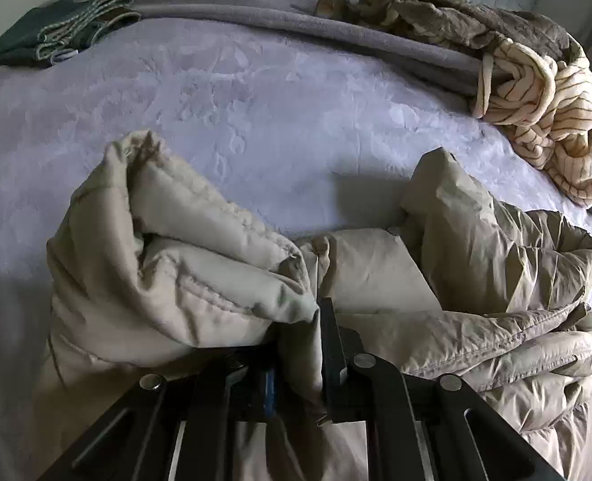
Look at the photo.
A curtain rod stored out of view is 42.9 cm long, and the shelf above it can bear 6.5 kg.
Q: how much further back is the surface at [446, 21] compared to the surface at [325, 383]
A: 15.3 centimeters.
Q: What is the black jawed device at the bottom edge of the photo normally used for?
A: Gripping and holding objects
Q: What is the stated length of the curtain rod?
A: 42.9 cm
Q: How far is the lavender bed at [231, 107] from me, looking through this camera?
A: 21.7 centimeters.
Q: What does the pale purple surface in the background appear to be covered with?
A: It appears to be covered with a patterned fabric.
Q: In this picture, how far from the camera is the surface at [314, 64]?
A: 28.2 centimeters.
Q: What is the distance between the camera and the beige puffer jacket at [455, 288]?
A: 14.3 centimeters.
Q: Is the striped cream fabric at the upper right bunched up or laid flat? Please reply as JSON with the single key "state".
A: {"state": "bunched up"}
